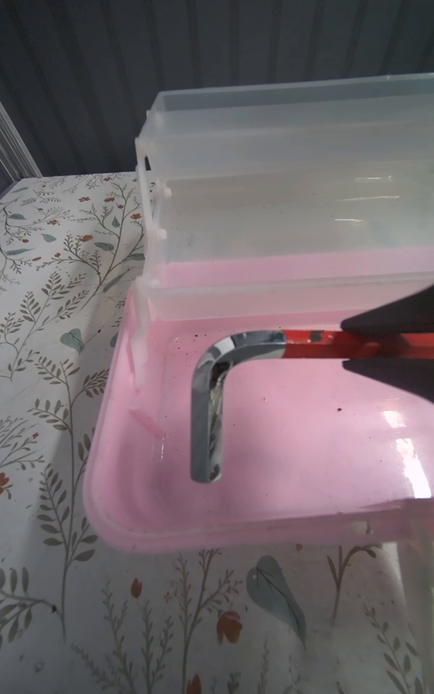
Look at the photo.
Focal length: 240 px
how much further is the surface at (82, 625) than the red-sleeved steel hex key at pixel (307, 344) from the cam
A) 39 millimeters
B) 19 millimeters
A
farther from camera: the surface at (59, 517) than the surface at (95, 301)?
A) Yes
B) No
B
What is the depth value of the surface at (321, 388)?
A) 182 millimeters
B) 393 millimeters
A
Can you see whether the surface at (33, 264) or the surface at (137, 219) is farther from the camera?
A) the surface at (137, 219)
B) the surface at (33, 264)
A
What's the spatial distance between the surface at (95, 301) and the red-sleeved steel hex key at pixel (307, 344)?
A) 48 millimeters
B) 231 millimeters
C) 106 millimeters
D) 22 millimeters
B
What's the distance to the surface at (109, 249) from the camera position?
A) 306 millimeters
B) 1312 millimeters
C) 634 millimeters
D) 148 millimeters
A
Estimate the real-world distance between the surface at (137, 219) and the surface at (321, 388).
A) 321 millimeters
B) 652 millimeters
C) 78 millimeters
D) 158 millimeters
A
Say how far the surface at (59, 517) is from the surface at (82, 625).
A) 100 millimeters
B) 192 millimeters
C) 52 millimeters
C
